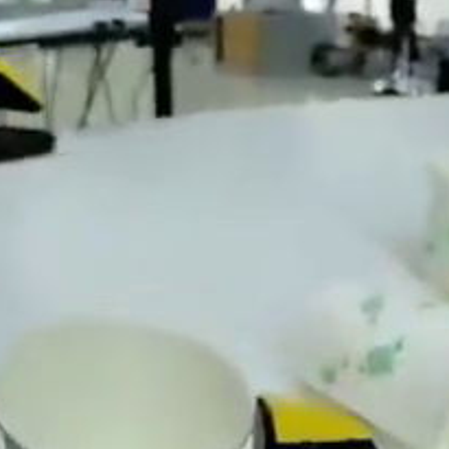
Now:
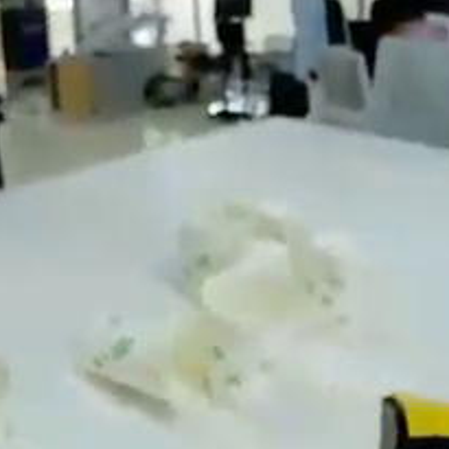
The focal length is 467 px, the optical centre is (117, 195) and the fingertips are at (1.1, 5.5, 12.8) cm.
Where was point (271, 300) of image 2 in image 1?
out of view
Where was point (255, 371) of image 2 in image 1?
out of view
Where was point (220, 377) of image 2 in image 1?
out of view
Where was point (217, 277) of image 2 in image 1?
out of view
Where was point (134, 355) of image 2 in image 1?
[404, 372]
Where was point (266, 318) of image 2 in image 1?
out of view
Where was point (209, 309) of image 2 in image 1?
out of view
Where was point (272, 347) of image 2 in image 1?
out of view
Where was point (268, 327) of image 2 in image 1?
out of view
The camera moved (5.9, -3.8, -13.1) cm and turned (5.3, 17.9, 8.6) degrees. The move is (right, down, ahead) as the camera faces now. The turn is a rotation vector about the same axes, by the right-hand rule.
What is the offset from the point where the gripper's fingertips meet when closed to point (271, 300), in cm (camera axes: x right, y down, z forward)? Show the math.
Same point in image 1: out of view, so can't triangulate
Depth by eye ≈ 29.6 cm
Right of the camera ≈ 10.4 cm
Down from the camera ≈ 7.0 cm
From the fingertips = (right, down, depth) - fingertips = (10.4, 7.0, 29.6) - (1.1, 5.5, 12.8) = (9.3, 1.5, 16.8) cm
Between the fingers? no
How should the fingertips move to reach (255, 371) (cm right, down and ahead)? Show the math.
Same point in image 1: out of view, so can't triangulate
Depth by eye ≈ 28.7 cm
Right of the camera ≈ 9.2 cm
Down from the camera ≈ 11.7 cm
From the fingertips = (right, down, depth) - fingertips = (9.2, 11.7, 28.7) - (1.1, 5.5, 12.8) = (8.1, 6.2, 15.9) cm
Between the fingers? no
